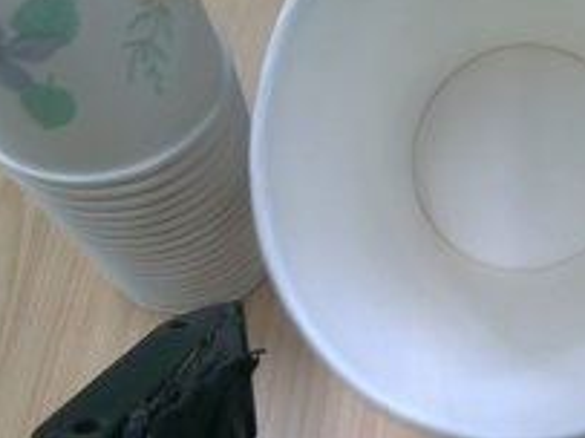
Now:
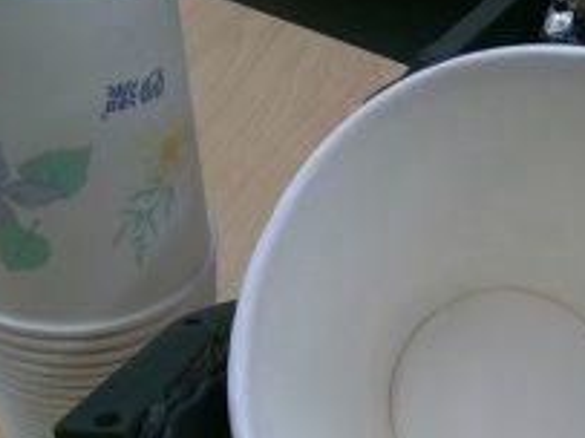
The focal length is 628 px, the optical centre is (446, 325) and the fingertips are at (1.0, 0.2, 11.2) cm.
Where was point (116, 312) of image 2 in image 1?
[159, 146]
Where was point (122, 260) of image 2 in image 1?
[144, 95]
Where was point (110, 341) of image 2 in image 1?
[163, 176]
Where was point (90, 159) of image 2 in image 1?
out of view
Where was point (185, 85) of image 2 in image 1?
out of view
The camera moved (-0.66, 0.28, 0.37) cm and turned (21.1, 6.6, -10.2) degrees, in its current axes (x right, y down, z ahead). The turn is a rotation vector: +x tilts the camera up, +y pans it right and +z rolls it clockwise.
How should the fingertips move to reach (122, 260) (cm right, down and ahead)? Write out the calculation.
In image 1: (144, 95)
Lens distortion: small
Without the rotation = (144, 95) rotated by (-21.1, -6.6, 10.2) degrees = (103, 275)
Disparity in x = 103 - 122 = -19 px
Pixels from centre = 103 - 446 = -343 px
Depth = (focal length * move right - pixels from centre * move ahead) / disparity = (628 * (-0.66) - (-343) * 0.37) / (-19) = (-414.48 - (-126.91)) / (-19) = -287.57 / (-19) = 15.1 cm
Right of the camera = (x - centre x) * depth / focal length = (122 - 446) * 15.1 / 628 = -7.8 cm
Down from the camera = (y - centre y) * depth / focal length = (260 - 325) * 15.1 / 628 = -1.6 cm
Offset = (right, down, depth) - fingertips = (-7.8, -1.6, 15.1) - (1.0, 0.2, 11.2) = (-8.8, -1.8, 3.9) cm
Between the fingers? no
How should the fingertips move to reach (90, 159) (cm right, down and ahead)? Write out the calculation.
In image 1: out of view, so can't triangulate
Depth: about 12.9 cm
Right of the camera = (x - centre x) * depth / focal length = (90 - 446) * 12.9 / 628 = -7.3 cm
Down from the camera = (y - centre y) * depth / focal length = (159 - 325) * 12.9 / 628 = -3.4 cm
Offset = (right, down, depth) - fingertips = (-7.3, -3.4, 12.9) - (1.0, 0.2, 11.2) = (-8.3, -3.6, 1.7) cm
Between the fingers? no
